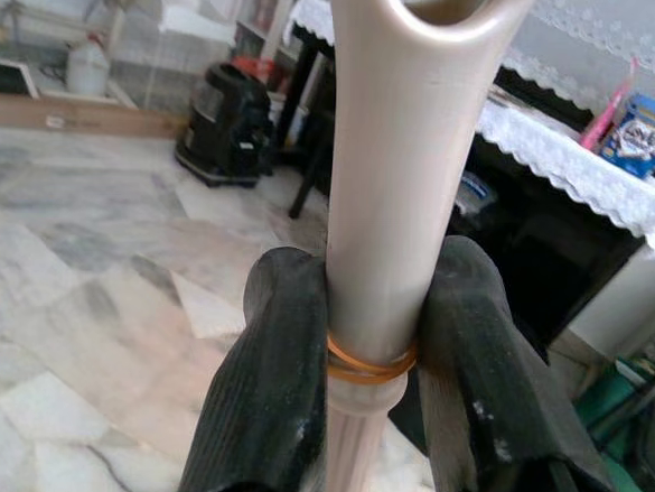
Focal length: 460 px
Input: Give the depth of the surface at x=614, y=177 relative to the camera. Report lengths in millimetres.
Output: Roughly 1187 millimetres from the viewpoint.
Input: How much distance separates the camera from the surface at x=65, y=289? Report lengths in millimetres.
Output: That's 1081 millimetres.
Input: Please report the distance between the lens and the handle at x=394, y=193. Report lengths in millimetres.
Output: 73 millimetres from the camera.
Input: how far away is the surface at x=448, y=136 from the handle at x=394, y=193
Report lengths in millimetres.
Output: They're about 12 millimetres apart.
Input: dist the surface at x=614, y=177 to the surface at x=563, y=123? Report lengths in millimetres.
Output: About 288 millimetres apart.
